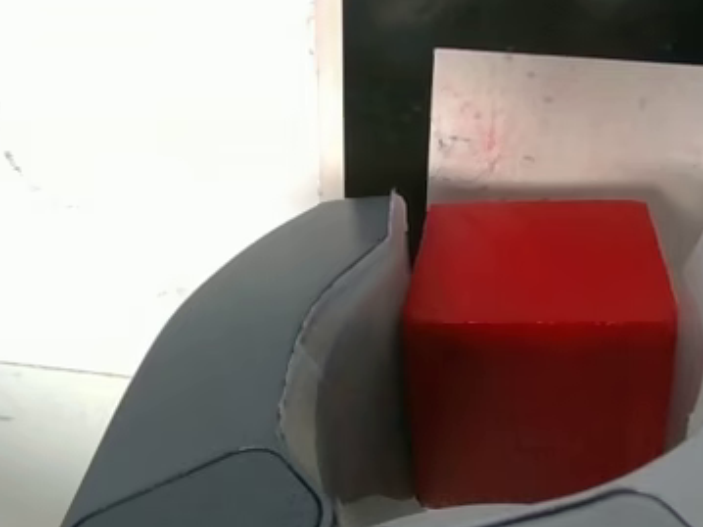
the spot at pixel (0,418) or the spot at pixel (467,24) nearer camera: The spot at pixel (467,24).
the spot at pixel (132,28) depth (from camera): 0.16 m.
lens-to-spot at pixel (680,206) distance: 0.16 m.
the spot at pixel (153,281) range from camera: 0.19 m.
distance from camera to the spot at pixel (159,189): 0.18 m.
